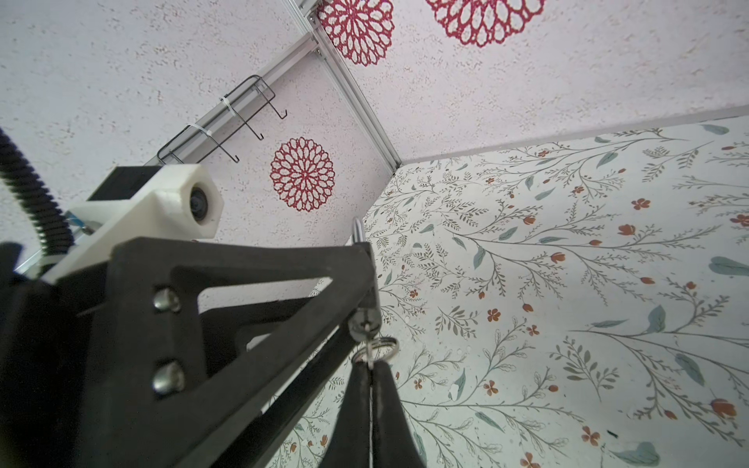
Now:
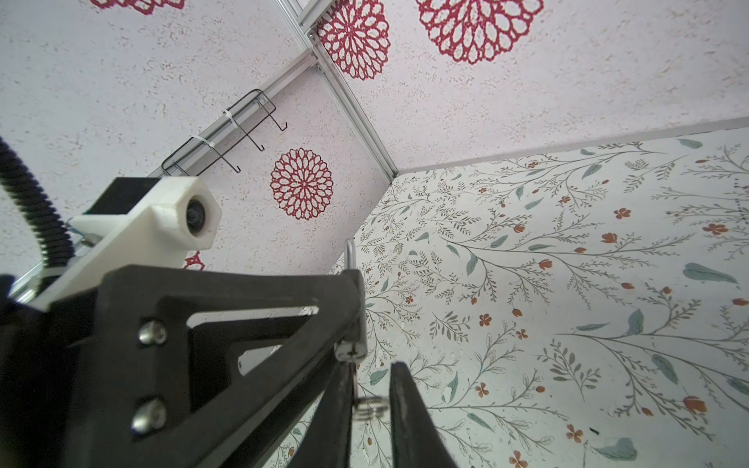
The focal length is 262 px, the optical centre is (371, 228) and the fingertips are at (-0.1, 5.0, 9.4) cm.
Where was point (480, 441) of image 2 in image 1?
[489, 441]
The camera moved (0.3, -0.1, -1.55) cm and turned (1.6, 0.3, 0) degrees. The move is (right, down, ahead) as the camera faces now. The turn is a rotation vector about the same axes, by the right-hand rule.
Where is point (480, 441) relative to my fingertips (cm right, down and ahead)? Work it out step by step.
Match in image 1: (489, 441)
Lens distortion: small
With the camera's turn undone = (489, 441) rotated by (-1.6, -0.3, 0) degrees = (490, 453)
Parallax in y = 453 - 441 = 12 px
Pixels from centre = 453 - 228 = 225 px
Depth = (focal length · move down - pixels from centre · move ahead) / parallax = (262 · (-0.1) - 225 · (-1.55)) / 12 = (-26.2 - (-348.75)) / 12 = 322.55 / 12 = 26.9 cm
Right of the camera ≈ 11.2 cm
Down from the camera ≈ 20.6 cm
Offset = (right, down, depth) - fingertips = (11.2, 20.6, 26.9) - (-0.1, 5.0, 9.4) = (11.3, 15.6, 17.5) cm
Between the fingers? no
